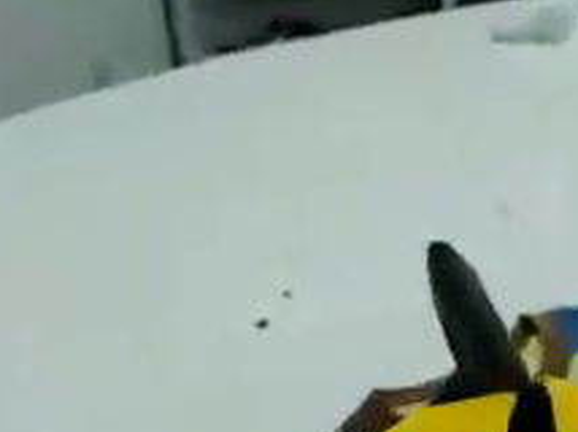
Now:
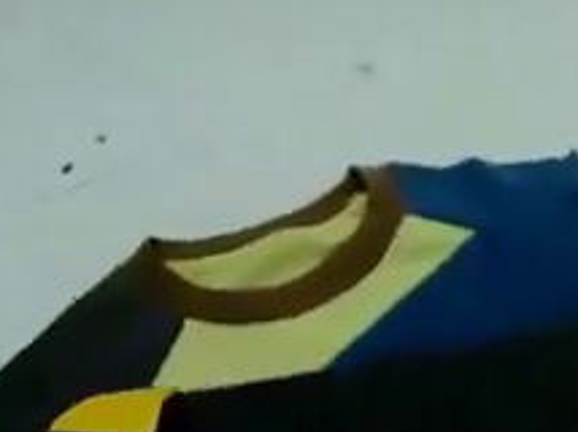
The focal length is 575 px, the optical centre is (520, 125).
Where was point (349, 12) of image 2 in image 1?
[471, 147]
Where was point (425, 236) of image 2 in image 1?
out of view
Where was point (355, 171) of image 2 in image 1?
[525, 318]
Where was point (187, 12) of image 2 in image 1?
[319, 148]
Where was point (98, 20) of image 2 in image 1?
[230, 154]
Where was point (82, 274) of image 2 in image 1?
[314, 417]
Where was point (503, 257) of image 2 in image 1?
out of view
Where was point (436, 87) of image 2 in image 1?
[567, 227]
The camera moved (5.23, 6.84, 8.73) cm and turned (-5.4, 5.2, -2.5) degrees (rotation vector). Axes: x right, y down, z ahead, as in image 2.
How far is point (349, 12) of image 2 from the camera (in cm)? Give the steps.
Same point in image 1: (471, 147)
Lens distortion: too large to triangulate
Estimated depth ≈ 50.8 cm
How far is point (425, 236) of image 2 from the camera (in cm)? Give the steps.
Same point in image 1: out of view, so can't triangulate
Estimated depth ≈ 26.5 cm
